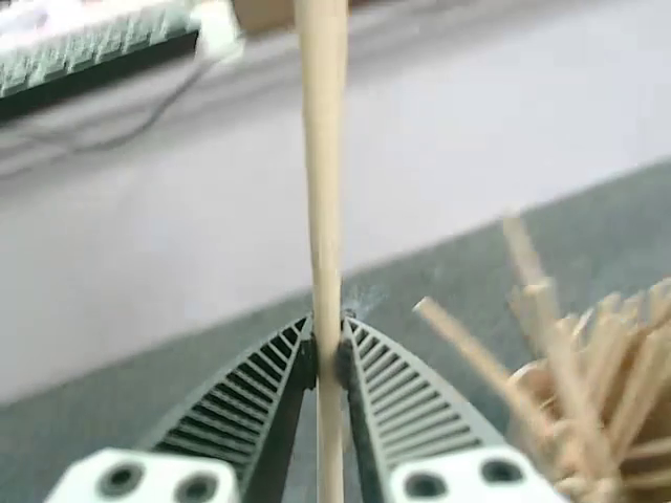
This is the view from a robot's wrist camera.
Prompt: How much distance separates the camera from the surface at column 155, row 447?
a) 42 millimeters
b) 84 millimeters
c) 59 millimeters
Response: b

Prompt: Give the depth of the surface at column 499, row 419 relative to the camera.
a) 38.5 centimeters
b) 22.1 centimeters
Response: a

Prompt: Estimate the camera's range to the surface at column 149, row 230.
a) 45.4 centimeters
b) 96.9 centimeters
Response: a

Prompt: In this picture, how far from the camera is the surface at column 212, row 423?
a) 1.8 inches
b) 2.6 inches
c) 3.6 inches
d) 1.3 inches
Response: c

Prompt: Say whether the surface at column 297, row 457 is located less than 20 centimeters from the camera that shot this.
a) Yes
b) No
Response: b

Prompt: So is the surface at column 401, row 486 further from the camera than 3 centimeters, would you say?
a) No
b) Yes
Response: b

